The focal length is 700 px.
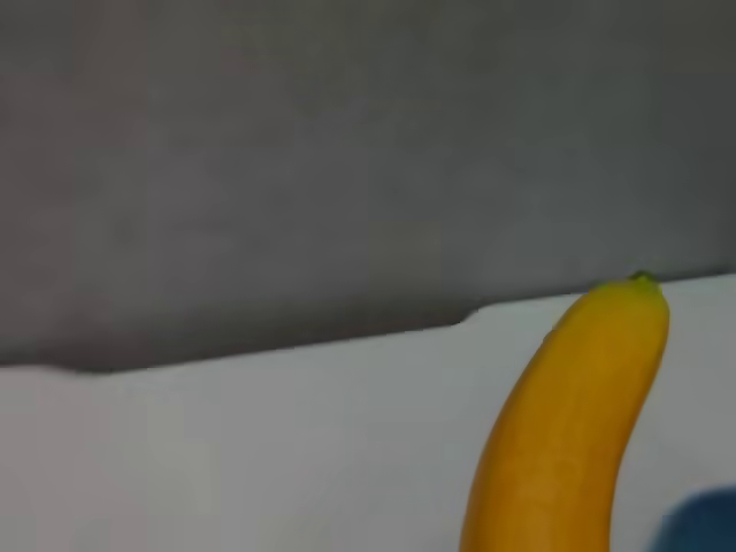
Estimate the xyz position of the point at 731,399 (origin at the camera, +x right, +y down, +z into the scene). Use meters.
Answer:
(0.288, 0.094, 0.548)

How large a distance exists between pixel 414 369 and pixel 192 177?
0.211 meters

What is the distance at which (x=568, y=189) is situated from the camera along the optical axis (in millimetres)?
601

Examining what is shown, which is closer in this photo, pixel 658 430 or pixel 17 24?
pixel 17 24

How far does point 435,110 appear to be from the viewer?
0.515 metres

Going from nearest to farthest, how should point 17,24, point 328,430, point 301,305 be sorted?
point 17,24
point 328,430
point 301,305

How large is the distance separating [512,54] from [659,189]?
0.219m

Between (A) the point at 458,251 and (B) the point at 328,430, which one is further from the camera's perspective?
(A) the point at 458,251

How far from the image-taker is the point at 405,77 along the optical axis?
19.35 inches

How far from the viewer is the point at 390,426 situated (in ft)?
1.560

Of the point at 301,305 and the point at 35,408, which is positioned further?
the point at 301,305

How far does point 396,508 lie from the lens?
428mm

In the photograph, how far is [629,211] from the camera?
25.21 inches

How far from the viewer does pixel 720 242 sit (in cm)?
72.3

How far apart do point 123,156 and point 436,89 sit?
22.1cm

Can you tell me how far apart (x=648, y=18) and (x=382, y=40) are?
0.217 m

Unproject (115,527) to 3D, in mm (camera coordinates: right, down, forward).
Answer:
(-134, 136, 388)

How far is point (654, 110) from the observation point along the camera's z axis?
59.1 centimetres

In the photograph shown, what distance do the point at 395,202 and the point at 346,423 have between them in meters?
0.175

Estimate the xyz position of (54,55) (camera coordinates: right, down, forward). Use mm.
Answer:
(-170, -125, 394)

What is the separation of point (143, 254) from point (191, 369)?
0.084 m

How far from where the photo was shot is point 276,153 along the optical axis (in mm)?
478

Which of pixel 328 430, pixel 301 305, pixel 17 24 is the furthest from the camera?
pixel 301 305
